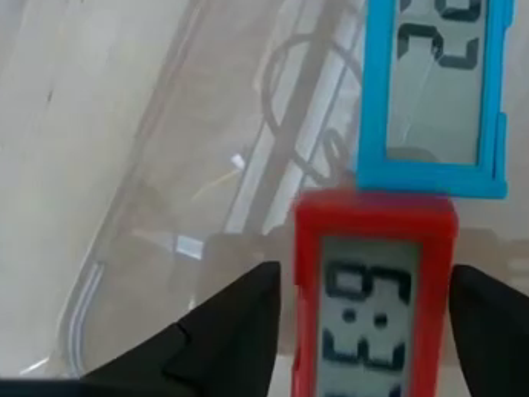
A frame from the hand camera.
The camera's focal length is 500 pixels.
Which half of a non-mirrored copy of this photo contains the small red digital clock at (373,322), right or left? Right
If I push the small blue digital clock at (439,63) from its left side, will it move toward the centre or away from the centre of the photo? Away from the centre
